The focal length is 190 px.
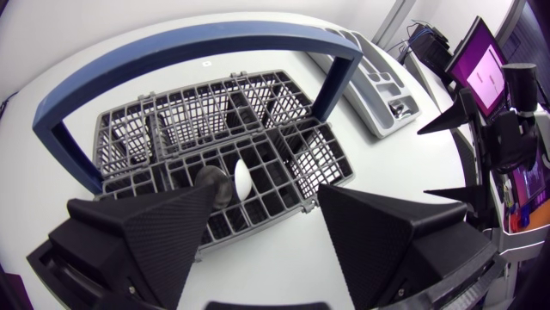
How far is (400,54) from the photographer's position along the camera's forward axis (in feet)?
3.924

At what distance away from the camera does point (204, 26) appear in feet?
0.226

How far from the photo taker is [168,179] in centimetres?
12.9

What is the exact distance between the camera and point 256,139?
0.166 meters

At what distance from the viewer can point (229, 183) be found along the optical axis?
0.117m

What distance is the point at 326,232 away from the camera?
0.251 m

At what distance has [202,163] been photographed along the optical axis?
142 millimetres

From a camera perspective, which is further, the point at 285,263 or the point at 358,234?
the point at 285,263

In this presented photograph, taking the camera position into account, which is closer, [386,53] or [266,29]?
[266,29]

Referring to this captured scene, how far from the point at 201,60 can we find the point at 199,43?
35.8cm

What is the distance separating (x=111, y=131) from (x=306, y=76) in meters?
0.395

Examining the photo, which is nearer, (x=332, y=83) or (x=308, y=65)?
(x=332, y=83)

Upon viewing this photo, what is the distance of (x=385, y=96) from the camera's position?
0.457 m

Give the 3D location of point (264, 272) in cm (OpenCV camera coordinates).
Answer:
(-0.3, 16.7, 20.6)

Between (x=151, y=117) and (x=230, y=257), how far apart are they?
186 millimetres

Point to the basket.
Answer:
[284,102]

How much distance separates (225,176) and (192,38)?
0.081 meters

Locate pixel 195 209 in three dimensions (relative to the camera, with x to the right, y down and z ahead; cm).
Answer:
(-3.4, 3.3, 8.6)
